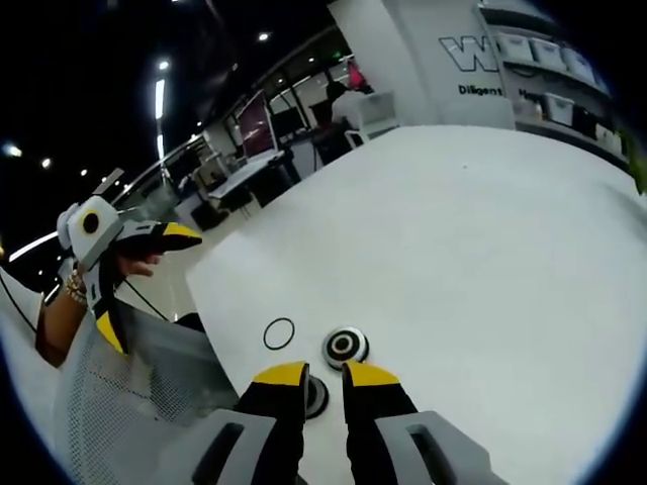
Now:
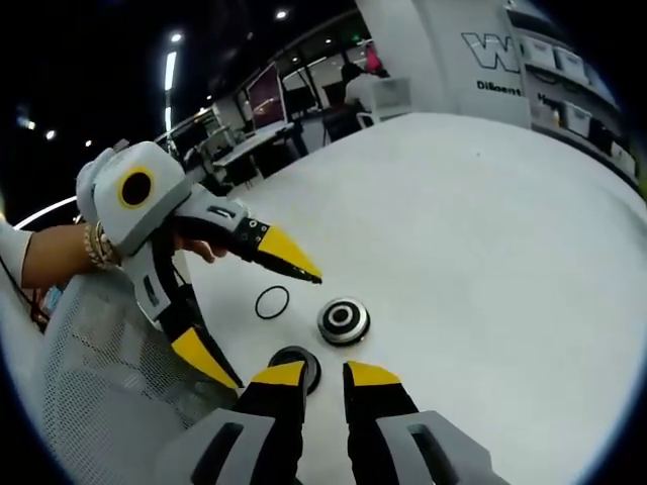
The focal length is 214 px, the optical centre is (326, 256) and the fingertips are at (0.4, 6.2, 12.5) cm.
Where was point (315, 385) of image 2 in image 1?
[322, 406]
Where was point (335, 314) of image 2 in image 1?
[337, 343]
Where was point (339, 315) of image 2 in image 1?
[340, 344]
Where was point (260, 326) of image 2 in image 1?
[269, 357]
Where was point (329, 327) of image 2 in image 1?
[332, 355]
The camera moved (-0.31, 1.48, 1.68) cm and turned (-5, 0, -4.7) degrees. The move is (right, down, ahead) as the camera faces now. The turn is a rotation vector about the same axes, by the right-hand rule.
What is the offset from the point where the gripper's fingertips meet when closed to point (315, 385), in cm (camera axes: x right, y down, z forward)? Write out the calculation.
In image 1: (322, 406)
Lens distortion: too large to triangulate
Depth ≈ 14.6 cm
Right of the camera ≈ -0.9 cm
Down from the camera ≈ 10.1 cm
From the fingertips = (right, down, depth) − fingertips = (-0.9, 10.1, 14.6) − (0.4, 6.2, 12.5) = (-1.3, 3.9, 2.1) cm
Would closing now pinch that exact spot? no
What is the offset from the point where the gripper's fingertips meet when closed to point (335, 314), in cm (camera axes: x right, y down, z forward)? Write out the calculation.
In image 1: (337, 343)
Lens distortion: small
Corrected for the turn = (337, 343) rotated by (5, 0, 4.7) degrees = (330, 323)
Shift in y = 323 − 314 = 9 px, too small to triangulate
Depth ≈ 17.1 cm
Right of the camera = (x − centre x) × depth / focal length = (335 − 326) × 17.1 / 214 = 0.7 cm
Down from the camera = (y − centre y) × depth / focal length = (314 − 256) × 17.1 / 214 = 4.6 cm
From the fingertips = (right, down, depth) − fingertips = (0.7, 4.6, 17.1) − (0.4, 6.2, 12.5) = (0.3, -1.6, 4.6) cm
Would closing now pinch that exact spot? no
